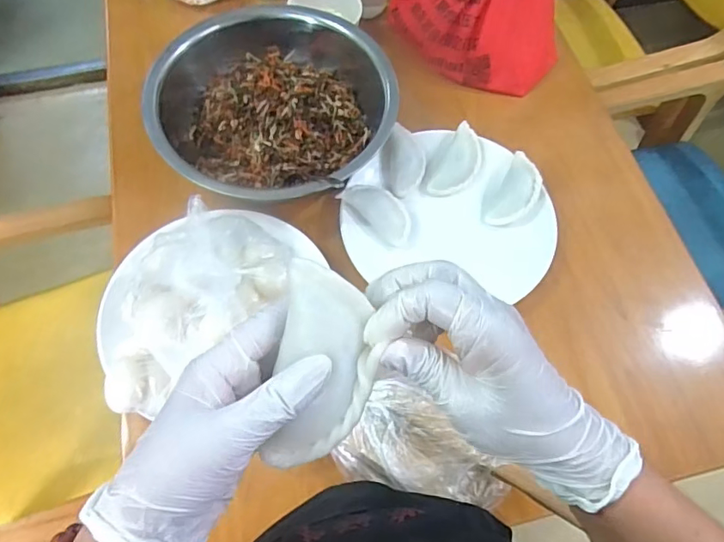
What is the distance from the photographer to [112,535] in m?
0.23

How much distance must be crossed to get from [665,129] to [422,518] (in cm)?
127.0

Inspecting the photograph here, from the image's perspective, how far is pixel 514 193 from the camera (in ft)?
2.36

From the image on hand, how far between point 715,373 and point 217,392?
647mm

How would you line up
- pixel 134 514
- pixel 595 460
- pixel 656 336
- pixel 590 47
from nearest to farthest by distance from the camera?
pixel 134 514 → pixel 595 460 → pixel 656 336 → pixel 590 47

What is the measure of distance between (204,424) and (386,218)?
49.2 cm

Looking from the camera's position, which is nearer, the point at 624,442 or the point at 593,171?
the point at 624,442

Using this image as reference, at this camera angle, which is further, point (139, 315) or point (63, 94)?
point (63, 94)

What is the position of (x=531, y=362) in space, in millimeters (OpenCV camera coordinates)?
(85, 46, 260)

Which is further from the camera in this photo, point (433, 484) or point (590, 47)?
point (590, 47)

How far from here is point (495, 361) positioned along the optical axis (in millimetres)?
258

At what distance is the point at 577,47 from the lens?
1.33 m

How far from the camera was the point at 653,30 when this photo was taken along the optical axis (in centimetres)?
176.3

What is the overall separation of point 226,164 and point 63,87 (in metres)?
1.48

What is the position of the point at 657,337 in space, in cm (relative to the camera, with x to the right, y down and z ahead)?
(38.4, 8.6, 67.8)

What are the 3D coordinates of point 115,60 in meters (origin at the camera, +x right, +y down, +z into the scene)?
(-0.405, -0.347, 0.850)

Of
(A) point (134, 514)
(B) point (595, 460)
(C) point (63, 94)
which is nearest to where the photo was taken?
(A) point (134, 514)

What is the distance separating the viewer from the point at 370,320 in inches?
10.89

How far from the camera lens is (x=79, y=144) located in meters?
1.77

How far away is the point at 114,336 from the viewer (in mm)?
611

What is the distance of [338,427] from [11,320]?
0.92 meters

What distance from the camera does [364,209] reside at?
2.315ft

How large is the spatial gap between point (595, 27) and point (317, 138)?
1.01m
